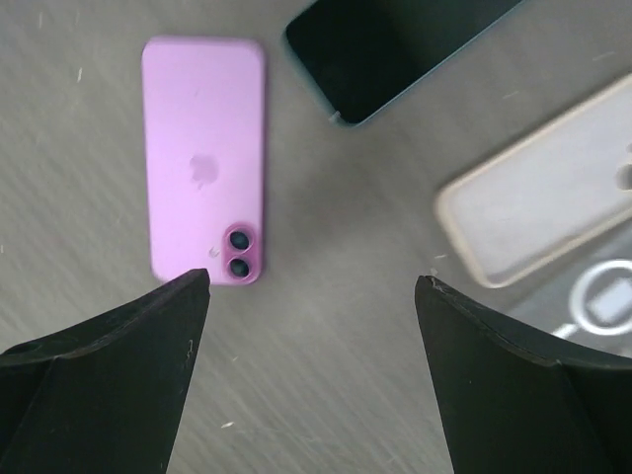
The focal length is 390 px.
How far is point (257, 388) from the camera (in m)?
0.276
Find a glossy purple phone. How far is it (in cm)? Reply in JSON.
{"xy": [202, 83], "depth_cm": 22.6}
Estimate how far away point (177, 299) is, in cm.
11.8
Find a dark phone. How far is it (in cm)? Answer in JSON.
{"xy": [365, 49], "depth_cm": 22.1}
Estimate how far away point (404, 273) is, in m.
0.258
